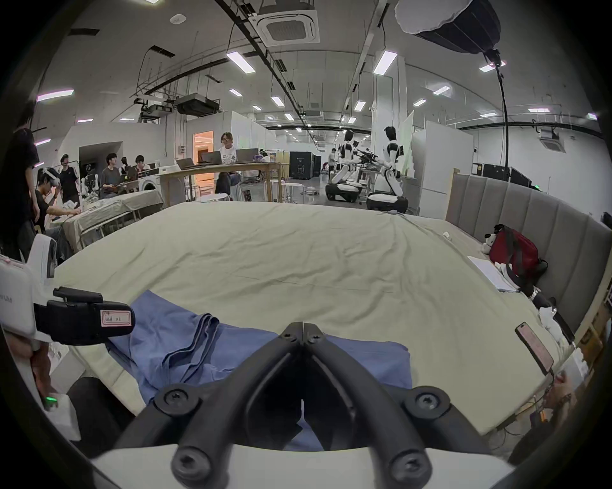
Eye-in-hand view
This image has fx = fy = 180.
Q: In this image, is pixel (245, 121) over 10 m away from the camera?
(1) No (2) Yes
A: 1
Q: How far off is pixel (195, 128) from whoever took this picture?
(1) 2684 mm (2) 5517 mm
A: 2
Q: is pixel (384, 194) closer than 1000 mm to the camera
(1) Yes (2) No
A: 2
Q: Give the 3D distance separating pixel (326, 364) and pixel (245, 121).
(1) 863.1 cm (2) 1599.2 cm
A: 1
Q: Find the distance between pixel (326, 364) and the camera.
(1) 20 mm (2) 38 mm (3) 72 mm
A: 3
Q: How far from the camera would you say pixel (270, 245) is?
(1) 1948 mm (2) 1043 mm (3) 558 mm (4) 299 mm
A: 3
